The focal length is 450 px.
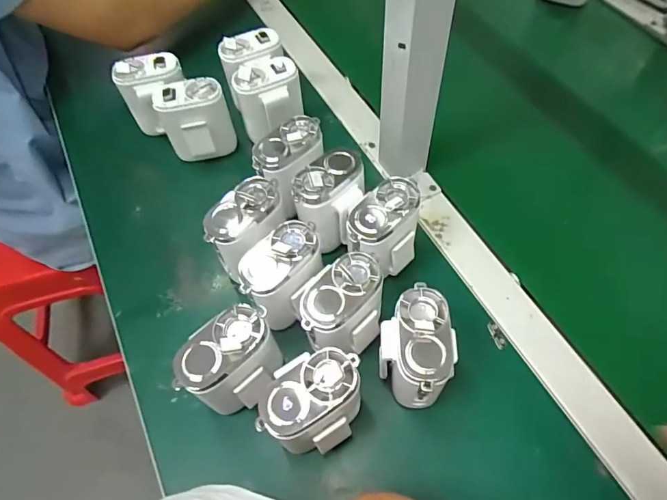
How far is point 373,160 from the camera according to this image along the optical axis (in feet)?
1.634

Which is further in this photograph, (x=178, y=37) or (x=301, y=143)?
(x=178, y=37)

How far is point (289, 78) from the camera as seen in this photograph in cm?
45.7

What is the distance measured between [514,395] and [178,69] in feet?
1.487

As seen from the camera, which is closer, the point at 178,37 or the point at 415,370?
the point at 415,370

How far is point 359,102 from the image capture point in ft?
1.793

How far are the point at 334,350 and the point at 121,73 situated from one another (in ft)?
1.211

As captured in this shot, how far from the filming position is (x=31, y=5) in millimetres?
430

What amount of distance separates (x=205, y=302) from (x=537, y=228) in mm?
359

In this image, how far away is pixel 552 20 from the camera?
2.183 feet

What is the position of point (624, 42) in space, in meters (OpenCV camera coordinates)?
(0.425, -0.304, 0.644)

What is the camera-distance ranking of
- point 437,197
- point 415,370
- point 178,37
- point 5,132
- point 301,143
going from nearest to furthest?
point 415,370 < point 301,143 < point 437,197 < point 5,132 < point 178,37

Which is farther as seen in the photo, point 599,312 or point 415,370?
point 599,312

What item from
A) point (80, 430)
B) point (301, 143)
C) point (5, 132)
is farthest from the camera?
point (80, 430)

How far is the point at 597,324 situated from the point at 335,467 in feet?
1.027

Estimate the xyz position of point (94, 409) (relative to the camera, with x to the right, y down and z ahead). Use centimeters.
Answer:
(-58.8, 39.4, 113.5)

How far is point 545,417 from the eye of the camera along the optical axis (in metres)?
0.346

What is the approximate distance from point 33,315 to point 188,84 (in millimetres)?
801

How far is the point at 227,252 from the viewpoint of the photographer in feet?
1.250

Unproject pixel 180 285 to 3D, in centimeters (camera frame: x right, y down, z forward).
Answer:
(-14.0, 3.3, 42.1)

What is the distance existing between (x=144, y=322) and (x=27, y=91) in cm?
35.8

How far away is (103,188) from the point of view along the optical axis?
0.486 m

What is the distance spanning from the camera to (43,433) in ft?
3.496
